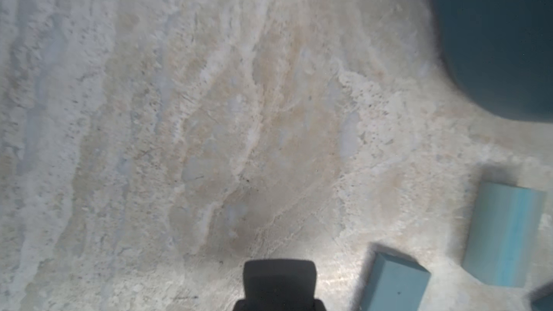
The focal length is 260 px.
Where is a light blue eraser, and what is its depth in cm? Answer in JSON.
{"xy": [506, 214], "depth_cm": 11.7}
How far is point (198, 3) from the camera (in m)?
0.111
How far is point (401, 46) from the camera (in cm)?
11.8
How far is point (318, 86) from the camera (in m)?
0.118
